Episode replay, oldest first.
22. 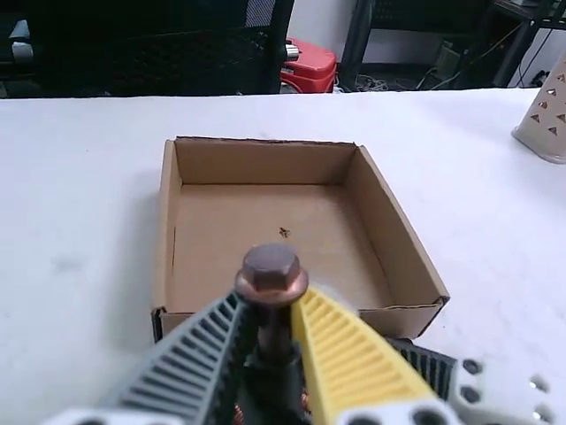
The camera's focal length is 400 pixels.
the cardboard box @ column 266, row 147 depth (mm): 337
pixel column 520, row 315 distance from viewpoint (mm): 274
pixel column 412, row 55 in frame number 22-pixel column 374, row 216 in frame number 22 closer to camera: pixel column 374, row 216 in frame number 22
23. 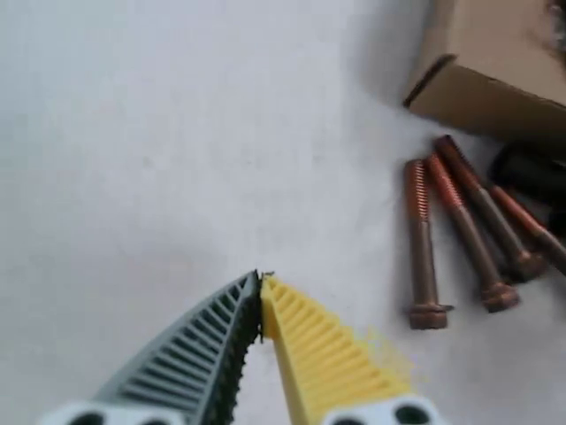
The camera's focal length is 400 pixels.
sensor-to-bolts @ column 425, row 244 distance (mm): 180
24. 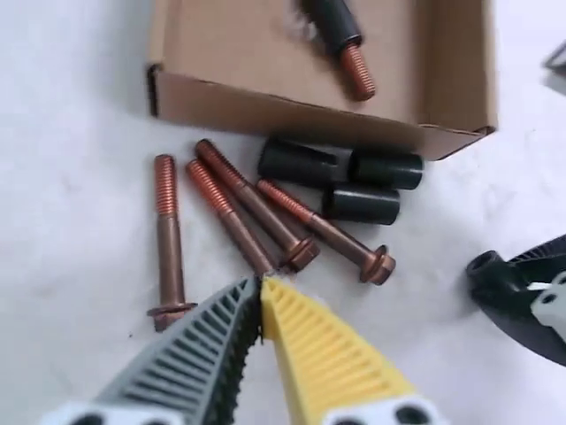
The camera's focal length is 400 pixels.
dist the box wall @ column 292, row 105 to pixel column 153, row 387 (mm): 124
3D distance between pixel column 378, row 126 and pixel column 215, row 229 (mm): 89
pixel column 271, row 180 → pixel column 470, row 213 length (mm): 114
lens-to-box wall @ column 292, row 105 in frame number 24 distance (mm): 171
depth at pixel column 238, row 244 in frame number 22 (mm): 301
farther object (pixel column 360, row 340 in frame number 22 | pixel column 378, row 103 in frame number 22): pixel column 378, row 103 in frame number 22
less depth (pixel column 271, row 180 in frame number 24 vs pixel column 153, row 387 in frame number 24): pixel column 153, row 387 in frame number 24
